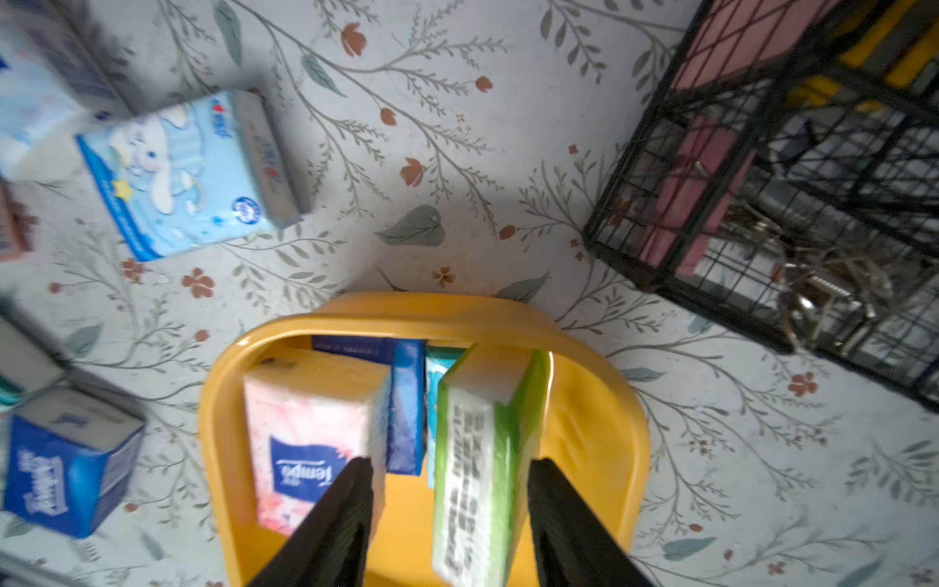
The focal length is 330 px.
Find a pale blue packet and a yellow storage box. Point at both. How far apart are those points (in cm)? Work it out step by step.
Pale blue packet: pixel (187, 166), depth ~ 13.8 cm
Yellow storage box: pixel (594, 439), depth ~ 14.6 cm
Difference in the image plane ~ 20.6 cm
Depth difference = 14.6 - 13.8 = 0.8 cm
Straight-line distance = sqrt(difference in the image plane**2 + depth difference**2) = sqrt(20.6**2 + 0.8**2) = 20.6 cm
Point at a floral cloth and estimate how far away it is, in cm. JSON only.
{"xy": [455, 117], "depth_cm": 15.3}
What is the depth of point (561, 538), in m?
0.072
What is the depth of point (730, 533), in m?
0.210
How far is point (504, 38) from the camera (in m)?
0.143
